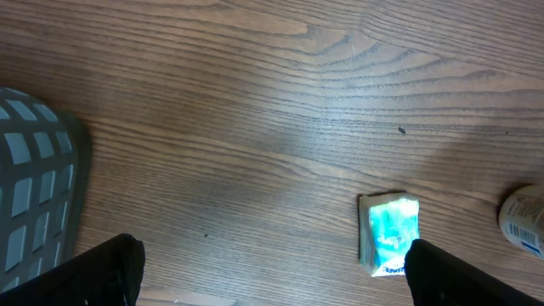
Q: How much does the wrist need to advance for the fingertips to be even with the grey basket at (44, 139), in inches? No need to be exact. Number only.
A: 4
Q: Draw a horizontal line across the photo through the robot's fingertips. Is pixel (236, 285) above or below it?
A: below
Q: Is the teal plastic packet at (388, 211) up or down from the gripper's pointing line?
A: down
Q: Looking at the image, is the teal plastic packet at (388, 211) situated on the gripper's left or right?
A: right
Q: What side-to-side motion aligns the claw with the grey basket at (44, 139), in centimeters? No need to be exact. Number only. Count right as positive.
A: -15
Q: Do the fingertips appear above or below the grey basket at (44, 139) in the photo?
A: below
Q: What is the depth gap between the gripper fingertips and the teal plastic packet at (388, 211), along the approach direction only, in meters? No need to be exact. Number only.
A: 0.13
